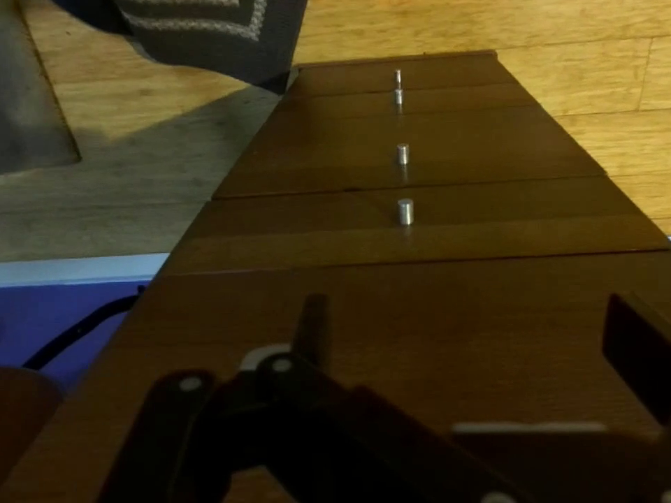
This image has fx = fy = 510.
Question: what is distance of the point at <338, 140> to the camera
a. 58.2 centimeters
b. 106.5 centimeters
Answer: a

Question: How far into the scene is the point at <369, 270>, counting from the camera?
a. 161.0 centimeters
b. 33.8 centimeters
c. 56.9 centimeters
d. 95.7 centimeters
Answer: b

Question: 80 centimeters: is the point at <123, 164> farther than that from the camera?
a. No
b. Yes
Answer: b

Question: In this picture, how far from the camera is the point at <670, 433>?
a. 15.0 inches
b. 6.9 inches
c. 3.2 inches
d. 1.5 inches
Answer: c

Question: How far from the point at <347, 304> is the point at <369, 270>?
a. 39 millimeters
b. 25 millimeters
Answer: a

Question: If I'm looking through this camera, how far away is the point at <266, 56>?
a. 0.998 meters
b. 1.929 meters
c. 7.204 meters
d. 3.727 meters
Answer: a

